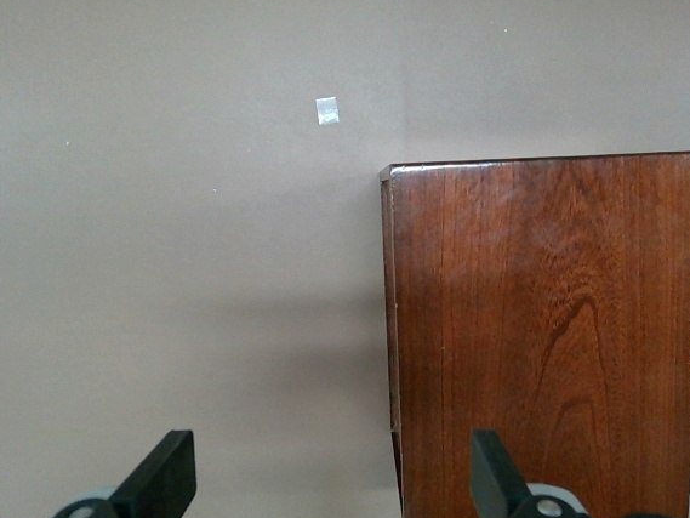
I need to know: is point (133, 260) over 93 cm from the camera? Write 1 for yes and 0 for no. 0
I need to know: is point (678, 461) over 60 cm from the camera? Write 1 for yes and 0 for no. 0
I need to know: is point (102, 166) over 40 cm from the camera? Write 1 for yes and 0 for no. 1
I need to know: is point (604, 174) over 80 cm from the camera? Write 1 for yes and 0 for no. 0
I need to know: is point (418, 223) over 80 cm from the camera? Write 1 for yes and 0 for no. 0
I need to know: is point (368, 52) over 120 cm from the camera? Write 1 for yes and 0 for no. 0
